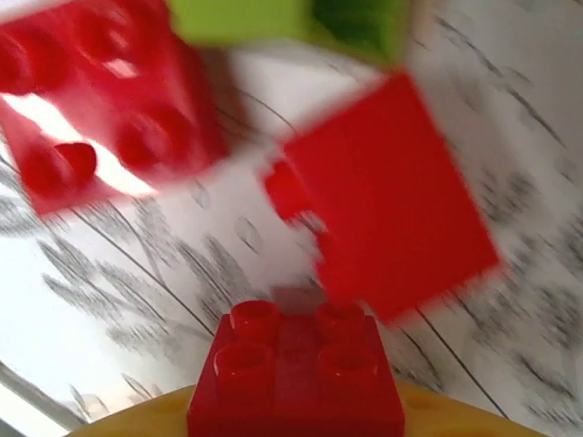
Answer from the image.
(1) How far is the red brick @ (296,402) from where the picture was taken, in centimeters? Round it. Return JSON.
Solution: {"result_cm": 6}
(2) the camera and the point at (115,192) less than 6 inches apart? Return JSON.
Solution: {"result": true}
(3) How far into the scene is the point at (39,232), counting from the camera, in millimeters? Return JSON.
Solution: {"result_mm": 97}
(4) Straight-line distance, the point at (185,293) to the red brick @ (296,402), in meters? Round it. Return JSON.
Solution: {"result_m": 0.04}
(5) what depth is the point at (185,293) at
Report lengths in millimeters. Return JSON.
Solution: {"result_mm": 99}
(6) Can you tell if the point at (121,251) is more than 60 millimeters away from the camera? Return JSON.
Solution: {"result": true}
